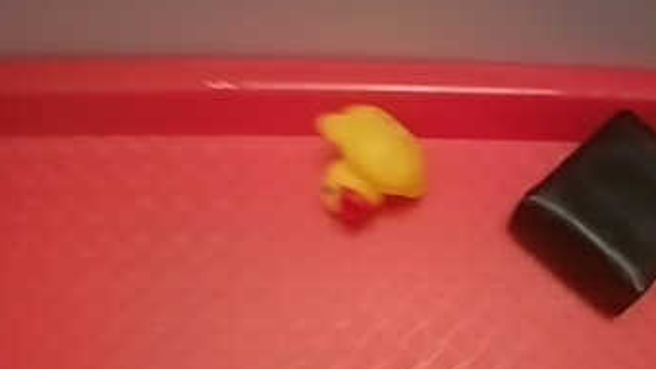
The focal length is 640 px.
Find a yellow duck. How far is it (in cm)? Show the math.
Pixel: (379, 165)
Edge pixels: (367, 106), (376, 208)
Apparent span = √((376 - 367)² + (208 - 106)²) = 102 px
Physical span ≈ 3.0 cm
Depth = focal length × physical span / apparent span = 640 × 3.0 / 102 = 18.8 cm
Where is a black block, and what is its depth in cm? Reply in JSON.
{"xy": [628, 199], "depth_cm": 17.9}
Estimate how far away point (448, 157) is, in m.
0.20
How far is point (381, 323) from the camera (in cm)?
19.0
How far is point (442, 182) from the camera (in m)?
0.20
